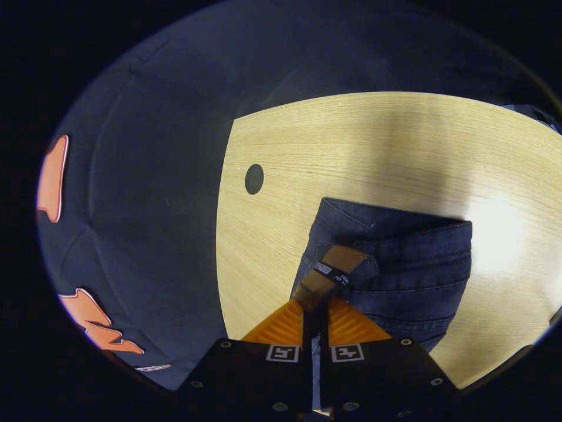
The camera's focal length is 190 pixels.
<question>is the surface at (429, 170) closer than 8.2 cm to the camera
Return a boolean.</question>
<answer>false</answer>
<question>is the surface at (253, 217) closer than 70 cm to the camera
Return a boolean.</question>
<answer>true</answer>
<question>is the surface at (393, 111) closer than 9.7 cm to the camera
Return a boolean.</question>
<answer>false</answer>
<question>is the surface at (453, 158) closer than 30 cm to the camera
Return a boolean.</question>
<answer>true</answer>
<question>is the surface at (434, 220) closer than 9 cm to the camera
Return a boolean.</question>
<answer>false</answer>
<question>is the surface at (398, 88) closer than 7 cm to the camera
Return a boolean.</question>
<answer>false</answer>
